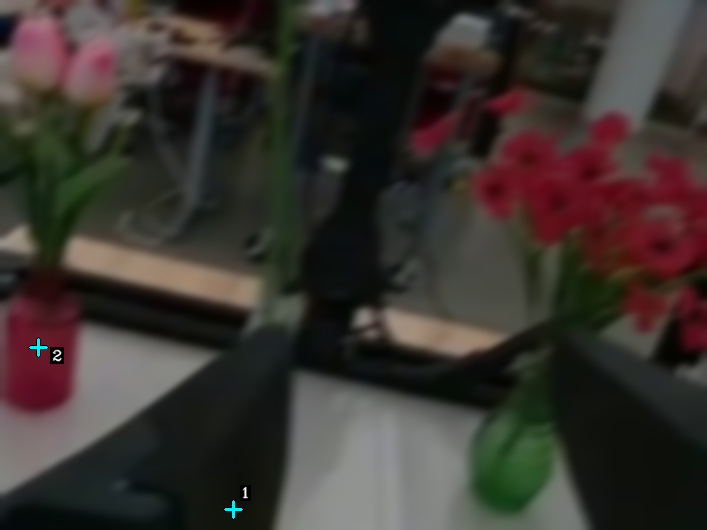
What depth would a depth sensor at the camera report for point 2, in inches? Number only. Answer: 23.4
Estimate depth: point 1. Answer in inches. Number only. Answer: 3.0
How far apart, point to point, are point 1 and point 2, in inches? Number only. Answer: 22.7
